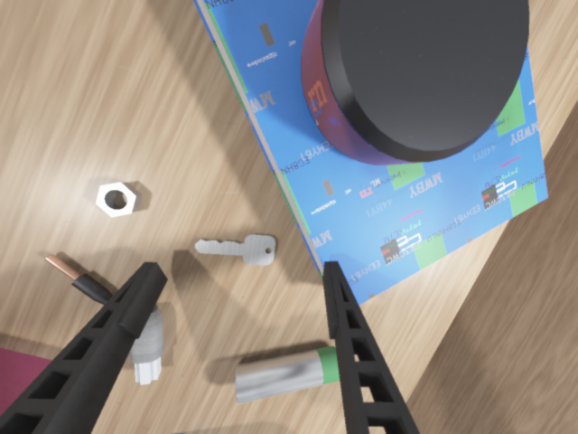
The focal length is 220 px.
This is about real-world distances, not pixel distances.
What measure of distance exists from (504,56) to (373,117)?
0.190 feet

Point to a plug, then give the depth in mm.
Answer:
(149, 349), 127 mm

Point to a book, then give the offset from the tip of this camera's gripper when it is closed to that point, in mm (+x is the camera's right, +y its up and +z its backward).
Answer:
(353, 195), offset (59, 40, 1)

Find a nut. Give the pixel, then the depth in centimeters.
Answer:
(109, 202), 11.8 centimeters

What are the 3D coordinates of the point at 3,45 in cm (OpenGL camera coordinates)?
(-13.0, 7.8, -10.2)

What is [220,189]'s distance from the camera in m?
0.132

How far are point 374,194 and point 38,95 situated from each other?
173 millimetres

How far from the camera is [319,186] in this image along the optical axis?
11.4 cm

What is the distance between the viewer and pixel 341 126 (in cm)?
8.6

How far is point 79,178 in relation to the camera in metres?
0.117

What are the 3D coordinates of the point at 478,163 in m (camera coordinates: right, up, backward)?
(0.112, 0.032, -0.132)

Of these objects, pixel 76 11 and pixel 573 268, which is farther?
pixel 573 268

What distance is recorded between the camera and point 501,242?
46.0 cm

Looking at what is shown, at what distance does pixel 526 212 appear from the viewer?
1.458 ft

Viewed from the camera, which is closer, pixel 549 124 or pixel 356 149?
pixel 356 149

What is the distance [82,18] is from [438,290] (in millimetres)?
277

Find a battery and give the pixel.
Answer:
[285,374]

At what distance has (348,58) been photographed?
0.236ft

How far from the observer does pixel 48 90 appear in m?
0.108

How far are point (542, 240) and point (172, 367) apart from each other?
597mm

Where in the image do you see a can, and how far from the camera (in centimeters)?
(411,74), 7.7 centimeters

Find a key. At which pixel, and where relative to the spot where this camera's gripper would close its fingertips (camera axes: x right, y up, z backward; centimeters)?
(245, 249), offset (-0.2, 0.9, -1.9)
